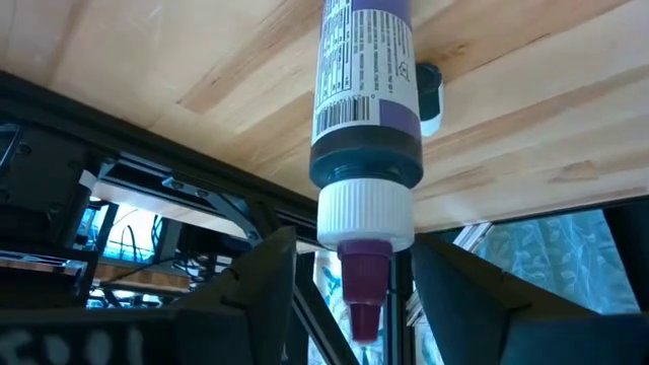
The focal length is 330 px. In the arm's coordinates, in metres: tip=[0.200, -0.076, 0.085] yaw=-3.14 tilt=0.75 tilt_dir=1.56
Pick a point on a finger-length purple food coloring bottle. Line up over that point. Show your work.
Finger-length purple food coloring bottle: pixel (366, 91)
Where the gripper would land: (350, 51)
Gap right in the image ≈ 0.001 m
Gap up in the image ≈ 0.034 m (measured parallel to the ground, though from here the point appears below the landing spot)
Image right, in the arm's axes = (cos(yaw), sin(yaw)) = (cos(-3.14), sin(-3.14)) = (-1.000, -0.002)
Image up, in the arm's axes = (-sin(yaw), cos(yaw)) = (0.002, -1.000)
Move = gap right * image right + gap up * image up = 0.001 * (-1.000, -0.002) + 0.034 * (0.002, -1.000) = (-0.001, -0.034) m
Goal = tip + move = (0.200, -0.076) + (-0.001, -0.034) = (0.199, -0.110) m
Distance to move = sqrt((-0.001)^2 + (-0.034)^2) = 0.034 m
Lined up already (within 0.02 m)? 0.034 >= 0.02, so no
